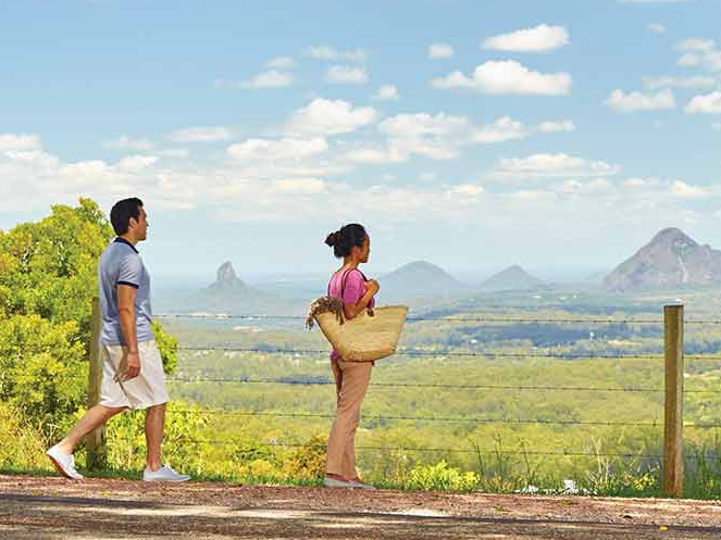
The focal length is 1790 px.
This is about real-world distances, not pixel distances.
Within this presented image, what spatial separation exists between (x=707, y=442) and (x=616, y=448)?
2.19 ft

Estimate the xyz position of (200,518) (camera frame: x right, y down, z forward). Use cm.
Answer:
(-85, 133, 959)

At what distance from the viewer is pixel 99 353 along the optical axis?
1292 cm

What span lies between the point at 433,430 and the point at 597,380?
28.0 meters

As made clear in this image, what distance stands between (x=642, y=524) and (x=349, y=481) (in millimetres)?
2782

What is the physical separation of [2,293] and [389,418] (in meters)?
42.3

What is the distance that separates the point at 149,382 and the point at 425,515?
2551 millimetres

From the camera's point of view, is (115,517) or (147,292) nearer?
(115,517)

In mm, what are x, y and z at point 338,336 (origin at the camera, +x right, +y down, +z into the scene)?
(-135, 420, 11345)

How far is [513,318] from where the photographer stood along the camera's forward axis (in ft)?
51.8

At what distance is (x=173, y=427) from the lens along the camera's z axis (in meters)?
47.6

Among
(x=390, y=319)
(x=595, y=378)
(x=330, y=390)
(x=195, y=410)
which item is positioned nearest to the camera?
(x=390, y=319)

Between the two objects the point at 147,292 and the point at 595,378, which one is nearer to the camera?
the point at 147,292

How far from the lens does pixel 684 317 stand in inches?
481

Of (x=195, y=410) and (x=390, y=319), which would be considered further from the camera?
(x=195, y=410)

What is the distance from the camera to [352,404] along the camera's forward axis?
457 inches

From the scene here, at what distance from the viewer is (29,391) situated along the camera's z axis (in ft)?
172

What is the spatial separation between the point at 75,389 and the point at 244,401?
4901 mm

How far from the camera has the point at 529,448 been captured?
14153mm

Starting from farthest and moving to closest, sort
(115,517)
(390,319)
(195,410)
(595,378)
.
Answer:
(195,410), (595,378), (390,319), (115,517)

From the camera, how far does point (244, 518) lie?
965cm

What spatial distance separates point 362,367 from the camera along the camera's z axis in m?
11.5

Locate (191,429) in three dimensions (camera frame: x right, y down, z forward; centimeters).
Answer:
(-467, 445, 5013)
